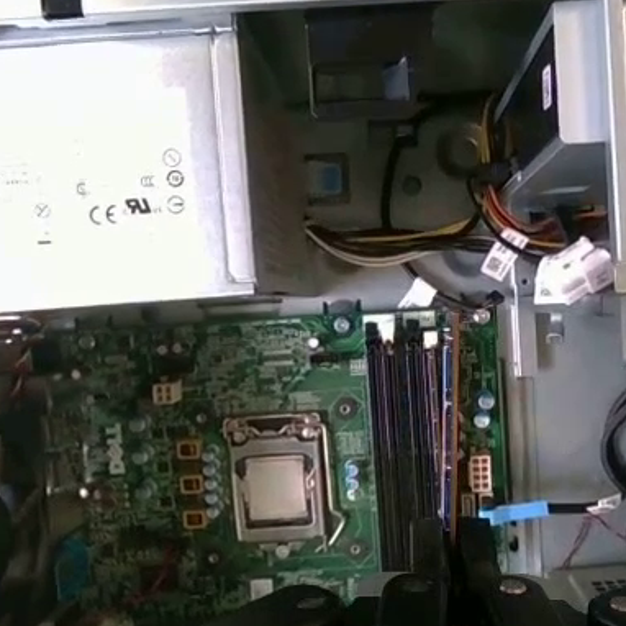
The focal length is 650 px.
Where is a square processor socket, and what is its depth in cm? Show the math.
Pixel: (279, 451)
Opposite edges: (273, 415), (287, 539)
Size in the image = sqrt((287 - 273)**2 + (539 - 415)**2) = 125 px
Real size ~ 6.5 cm
Depth = focal length * real size / size in the image = 650 * 6.5 / 125 = 33.8 cm
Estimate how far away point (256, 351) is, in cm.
33.5
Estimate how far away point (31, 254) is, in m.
0.189
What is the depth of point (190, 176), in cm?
18.9
